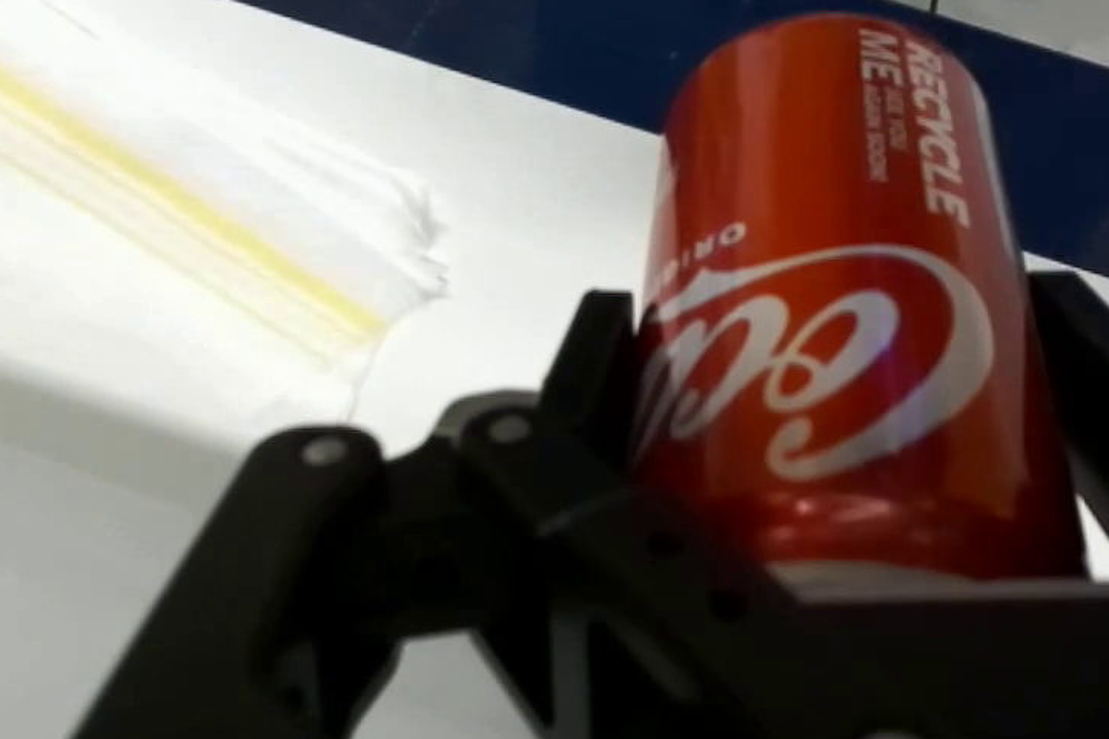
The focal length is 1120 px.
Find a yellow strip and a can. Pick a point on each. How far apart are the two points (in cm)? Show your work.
Yellow strip: at (146, 183), depth: about 32.1 cm
Can: at (814, 137), depth: about 15.7 cm
Gap in the image plane: about 16.2 cm
Depth gap = 32.1 - 15.7 = 16.4 cm
Straight-line distance = sqrt(gap in the image plane^2 + depth gap^2) = sqrt(16.2^2 + 16.4^2) = 23.1 cm
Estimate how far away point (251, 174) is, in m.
0.305
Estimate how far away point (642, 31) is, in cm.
27.5
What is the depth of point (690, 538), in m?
0.094
